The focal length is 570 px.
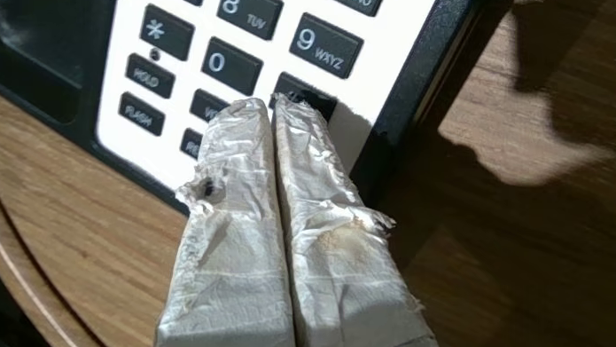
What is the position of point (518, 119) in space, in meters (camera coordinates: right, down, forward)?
(0.051, -0.014, 0.152)

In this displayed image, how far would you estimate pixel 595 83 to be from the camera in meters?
0.145

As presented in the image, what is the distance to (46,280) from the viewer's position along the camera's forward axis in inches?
8.82

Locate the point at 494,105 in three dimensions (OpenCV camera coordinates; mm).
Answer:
(46, -18, 153)

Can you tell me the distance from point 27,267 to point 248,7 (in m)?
0.159

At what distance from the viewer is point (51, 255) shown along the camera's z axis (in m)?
0.219

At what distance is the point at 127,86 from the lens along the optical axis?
151mm

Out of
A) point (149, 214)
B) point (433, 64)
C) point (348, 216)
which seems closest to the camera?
point (348, 216)

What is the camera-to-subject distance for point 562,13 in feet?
0.470

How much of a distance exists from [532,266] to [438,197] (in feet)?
0.095

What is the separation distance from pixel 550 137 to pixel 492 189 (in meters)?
0.019

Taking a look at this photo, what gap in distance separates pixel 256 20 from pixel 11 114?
5.12 inches

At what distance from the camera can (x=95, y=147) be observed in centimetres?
16.4

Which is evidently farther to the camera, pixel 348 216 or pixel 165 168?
pixel 165 168

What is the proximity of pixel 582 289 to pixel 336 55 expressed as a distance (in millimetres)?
88

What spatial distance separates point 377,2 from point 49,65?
0.108 m

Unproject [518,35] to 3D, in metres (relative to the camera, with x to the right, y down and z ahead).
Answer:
(0.050, -0.034, 0.147)

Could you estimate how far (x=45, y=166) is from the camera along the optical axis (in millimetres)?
210

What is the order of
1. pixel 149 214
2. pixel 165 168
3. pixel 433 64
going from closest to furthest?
pixel 433 64 < pixel 165 168 < pixel 149 214

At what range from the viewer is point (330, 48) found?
0.421 ft

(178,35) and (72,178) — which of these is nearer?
(178,35)

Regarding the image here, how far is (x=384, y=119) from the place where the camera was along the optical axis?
13.1cm

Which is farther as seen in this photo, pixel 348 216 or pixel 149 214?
pixel 149 214
